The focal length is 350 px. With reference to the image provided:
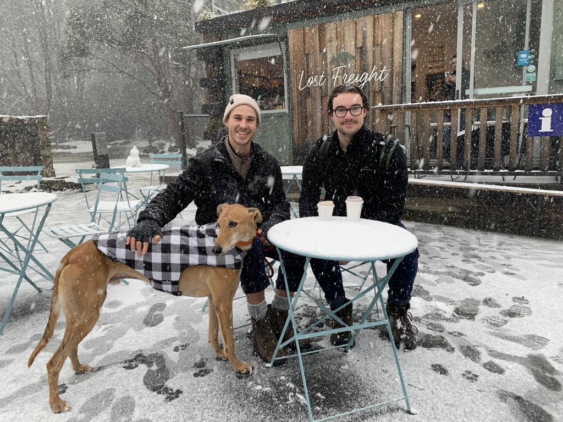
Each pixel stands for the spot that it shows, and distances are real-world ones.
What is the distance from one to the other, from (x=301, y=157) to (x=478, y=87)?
5.40 meters

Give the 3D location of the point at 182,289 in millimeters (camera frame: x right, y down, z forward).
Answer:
(-574, 453, 2018)

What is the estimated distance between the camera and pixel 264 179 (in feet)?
7.95

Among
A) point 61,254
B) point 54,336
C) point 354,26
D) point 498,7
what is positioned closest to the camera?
point 54,336

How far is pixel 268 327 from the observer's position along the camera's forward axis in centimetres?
231

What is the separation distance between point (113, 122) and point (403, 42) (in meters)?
21.6

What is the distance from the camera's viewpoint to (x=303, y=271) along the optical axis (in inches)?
79.9

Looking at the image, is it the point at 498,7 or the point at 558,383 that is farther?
the point at 498,7

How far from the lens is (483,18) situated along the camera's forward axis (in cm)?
891

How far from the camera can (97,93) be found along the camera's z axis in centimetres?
2362

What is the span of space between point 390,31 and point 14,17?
28.7 meters

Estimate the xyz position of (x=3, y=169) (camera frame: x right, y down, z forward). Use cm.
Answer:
(-371, -55, 464)

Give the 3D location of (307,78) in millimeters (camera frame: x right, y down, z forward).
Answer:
(547, -2840, 7457)

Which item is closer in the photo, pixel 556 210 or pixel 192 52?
pixel 556 210

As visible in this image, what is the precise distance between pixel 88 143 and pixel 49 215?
19.8 metres

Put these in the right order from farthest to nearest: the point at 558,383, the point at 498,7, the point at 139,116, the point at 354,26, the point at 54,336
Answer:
the point at 139,116 → the point at 498,7 → the point at 354,26 → the point at 54,336 → the point at 558,383

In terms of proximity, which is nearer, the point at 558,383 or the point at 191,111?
the point at 558,383

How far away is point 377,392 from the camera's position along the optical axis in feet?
6.31

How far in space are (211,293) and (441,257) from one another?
304 cm

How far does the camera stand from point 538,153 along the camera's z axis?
237 inches

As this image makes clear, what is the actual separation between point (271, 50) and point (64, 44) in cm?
1910

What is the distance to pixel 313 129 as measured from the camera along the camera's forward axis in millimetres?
7582

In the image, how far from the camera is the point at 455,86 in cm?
682
